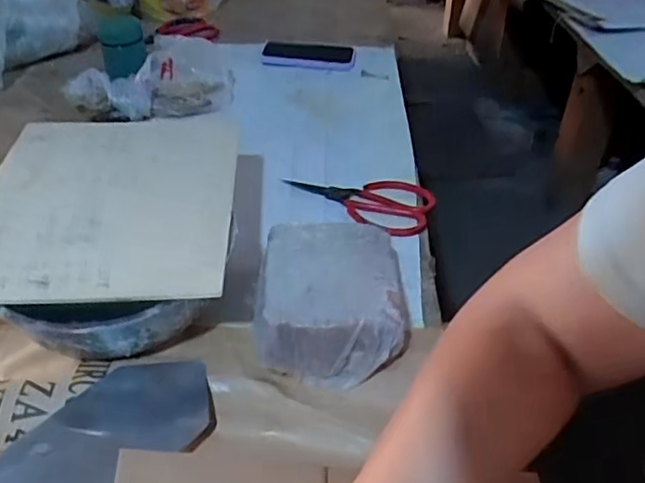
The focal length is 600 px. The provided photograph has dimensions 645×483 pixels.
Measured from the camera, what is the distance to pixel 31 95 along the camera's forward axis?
93.1 centimetres

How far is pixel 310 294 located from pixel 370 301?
4.8 cm

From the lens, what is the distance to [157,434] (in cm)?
50.9

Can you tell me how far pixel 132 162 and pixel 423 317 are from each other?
1.109ft

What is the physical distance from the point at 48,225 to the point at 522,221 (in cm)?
140.8

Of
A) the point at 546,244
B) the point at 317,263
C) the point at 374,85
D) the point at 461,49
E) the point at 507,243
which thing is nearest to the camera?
the point at 546,244

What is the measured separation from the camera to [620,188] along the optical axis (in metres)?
0.323

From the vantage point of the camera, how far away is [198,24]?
116.1cm

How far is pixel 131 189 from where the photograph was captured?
59.6 centimetres

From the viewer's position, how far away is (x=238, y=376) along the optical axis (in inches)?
19.42

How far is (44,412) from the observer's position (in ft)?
1.522

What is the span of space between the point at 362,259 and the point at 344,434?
14.9 cm

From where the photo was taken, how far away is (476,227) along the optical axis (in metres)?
1.798

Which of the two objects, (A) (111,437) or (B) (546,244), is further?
(A) (111,437)

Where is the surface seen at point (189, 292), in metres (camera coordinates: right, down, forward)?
(-0.103, 0.040, 0.458)

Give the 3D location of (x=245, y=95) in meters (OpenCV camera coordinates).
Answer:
(-0.120, -0.225, 0.916)

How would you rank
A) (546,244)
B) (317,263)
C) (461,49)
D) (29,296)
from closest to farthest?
(546,244)
(29,296)
(317,263)
(461,49)

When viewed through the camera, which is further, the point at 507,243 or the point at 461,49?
the point at 461,49

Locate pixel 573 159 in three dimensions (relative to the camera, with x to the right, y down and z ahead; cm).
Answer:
(61.1, -20.0, 148.6)

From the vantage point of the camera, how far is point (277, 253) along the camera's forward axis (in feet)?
1.765

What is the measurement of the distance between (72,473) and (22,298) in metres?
0.142

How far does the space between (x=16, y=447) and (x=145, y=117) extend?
1.844 ft

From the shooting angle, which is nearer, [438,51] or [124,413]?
[124,413]
